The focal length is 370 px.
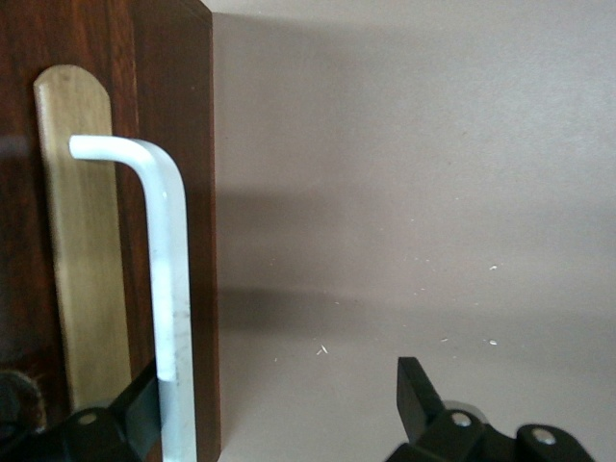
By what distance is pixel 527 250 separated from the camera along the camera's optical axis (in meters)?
0.244

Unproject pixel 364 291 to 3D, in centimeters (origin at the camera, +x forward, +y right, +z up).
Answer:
(26.8, 3.8, -4.0)

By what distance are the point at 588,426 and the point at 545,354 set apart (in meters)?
0.061

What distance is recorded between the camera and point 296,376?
0.290 m

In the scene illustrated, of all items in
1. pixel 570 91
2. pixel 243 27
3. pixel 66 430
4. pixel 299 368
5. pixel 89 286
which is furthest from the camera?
pixel 299 368

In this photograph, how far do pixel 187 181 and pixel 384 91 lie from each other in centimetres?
13.7

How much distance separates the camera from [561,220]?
237mm

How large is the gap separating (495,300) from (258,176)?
185 millimetres

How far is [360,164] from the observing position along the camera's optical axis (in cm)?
25.2

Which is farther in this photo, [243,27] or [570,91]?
[243,27]

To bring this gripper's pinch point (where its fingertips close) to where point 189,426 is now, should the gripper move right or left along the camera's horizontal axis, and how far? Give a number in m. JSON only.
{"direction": "left", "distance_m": 0.034}

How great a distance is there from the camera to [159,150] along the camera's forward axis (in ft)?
0.388

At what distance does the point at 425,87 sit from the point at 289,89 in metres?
0.089

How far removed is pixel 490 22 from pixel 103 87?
8.55 inches

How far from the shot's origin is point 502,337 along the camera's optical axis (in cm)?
25.7

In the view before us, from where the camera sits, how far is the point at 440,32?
0.229m

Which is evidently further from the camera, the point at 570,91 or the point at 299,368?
the point at 299,368

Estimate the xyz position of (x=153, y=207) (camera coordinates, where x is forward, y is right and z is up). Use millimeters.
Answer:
(115, -49, 9)

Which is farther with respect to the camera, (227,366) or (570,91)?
(227,366)

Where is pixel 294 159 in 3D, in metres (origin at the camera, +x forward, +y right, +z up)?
(0.259, -0.012, 0.053)

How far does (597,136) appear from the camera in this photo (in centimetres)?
22.5

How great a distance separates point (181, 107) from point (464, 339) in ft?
0.782

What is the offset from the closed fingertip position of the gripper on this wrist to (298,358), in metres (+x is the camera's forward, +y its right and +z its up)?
(0.123, 0.001, -0.033)

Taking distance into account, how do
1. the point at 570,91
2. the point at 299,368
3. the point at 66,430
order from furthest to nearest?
the point at 299,368
the point at 570,91
the point at 66,430

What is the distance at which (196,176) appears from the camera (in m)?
0.238

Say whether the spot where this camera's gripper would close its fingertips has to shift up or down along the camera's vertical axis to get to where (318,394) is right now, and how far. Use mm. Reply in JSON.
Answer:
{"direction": "down", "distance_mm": 62}

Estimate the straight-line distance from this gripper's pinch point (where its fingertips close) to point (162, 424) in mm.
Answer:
54
